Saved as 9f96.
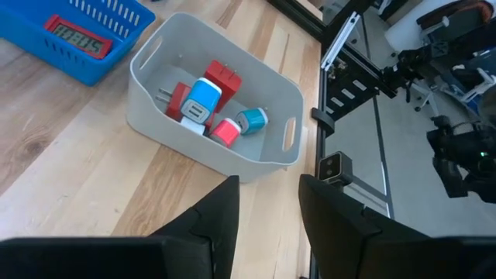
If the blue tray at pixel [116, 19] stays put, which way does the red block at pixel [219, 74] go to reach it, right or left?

left

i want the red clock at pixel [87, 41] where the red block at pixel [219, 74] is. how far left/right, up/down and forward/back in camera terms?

right 15.0 cm; down 3.1 cm; forward 2.7 cm

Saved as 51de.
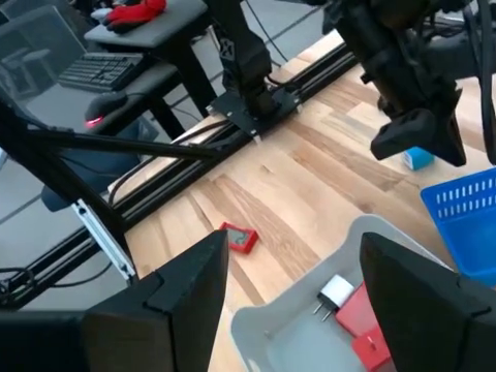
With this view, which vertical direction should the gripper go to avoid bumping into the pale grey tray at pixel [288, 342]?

up

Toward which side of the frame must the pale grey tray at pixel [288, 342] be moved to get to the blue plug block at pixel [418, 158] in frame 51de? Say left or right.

right

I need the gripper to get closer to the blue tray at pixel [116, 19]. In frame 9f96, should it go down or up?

up

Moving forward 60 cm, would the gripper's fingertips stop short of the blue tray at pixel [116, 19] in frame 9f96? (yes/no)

no

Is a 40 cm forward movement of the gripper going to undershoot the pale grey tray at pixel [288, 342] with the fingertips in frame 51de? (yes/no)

no

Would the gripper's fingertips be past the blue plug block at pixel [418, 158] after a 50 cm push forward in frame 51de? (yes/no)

yes

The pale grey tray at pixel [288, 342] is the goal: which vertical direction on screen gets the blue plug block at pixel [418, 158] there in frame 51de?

down

